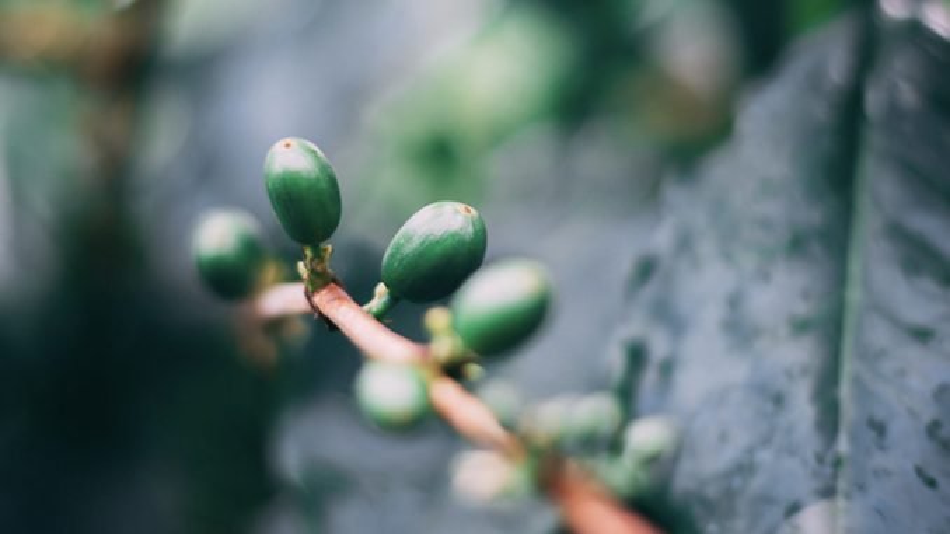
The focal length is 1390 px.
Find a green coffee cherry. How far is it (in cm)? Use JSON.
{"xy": [435, 251], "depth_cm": 15.3}
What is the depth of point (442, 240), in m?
0.152
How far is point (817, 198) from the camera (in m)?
0.210
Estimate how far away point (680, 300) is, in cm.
21.8
